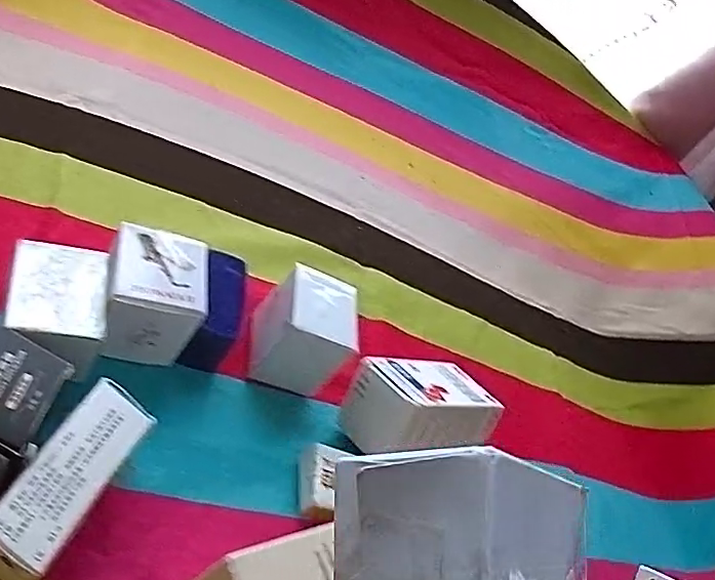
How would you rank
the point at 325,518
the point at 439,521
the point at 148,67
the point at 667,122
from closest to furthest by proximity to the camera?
the point at 439,521 < the point at 325,518 < the point at 148,67 < the point at 667,122

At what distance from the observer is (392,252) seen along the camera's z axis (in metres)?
0.427

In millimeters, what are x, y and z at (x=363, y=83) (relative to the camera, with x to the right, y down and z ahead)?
(2, -183, 535)

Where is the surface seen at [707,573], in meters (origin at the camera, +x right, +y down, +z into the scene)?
(0.300, 0.227, 0.440)

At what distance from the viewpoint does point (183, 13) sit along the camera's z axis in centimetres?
45.0

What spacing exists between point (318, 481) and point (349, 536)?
15.7 cm

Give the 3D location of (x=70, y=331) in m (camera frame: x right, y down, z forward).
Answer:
(-0.103, 0.009, 0.213)

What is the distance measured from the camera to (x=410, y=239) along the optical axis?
451 mm

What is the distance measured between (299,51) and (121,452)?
1.319ft

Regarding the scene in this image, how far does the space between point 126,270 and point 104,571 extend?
4.43 inches

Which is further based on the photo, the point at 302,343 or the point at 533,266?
the point at 533,266

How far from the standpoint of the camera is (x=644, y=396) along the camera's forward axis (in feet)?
1.704

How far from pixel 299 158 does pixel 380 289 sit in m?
0.112

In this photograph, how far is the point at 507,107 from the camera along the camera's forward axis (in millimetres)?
620

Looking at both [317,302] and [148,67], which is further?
[148,67]

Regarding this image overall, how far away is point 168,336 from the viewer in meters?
0.252

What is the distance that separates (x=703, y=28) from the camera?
61.2cm

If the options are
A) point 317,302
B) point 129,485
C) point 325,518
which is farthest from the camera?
point 317,302

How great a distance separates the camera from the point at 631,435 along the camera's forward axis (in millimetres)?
492

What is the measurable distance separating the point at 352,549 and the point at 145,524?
14.4 centimetres

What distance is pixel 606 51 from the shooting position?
2.160ft

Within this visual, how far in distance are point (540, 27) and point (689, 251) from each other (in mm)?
287

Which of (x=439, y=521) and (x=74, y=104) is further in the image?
(x=74, y=104)
